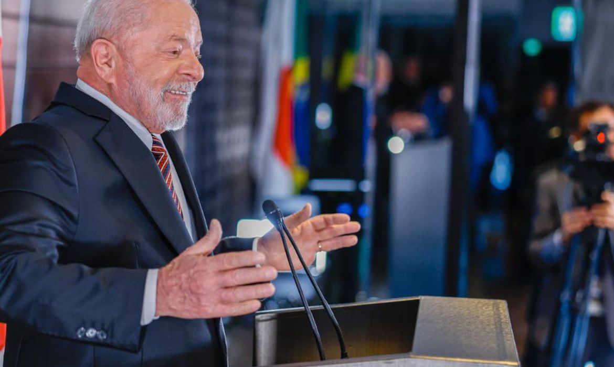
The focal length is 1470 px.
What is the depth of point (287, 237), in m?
2.426
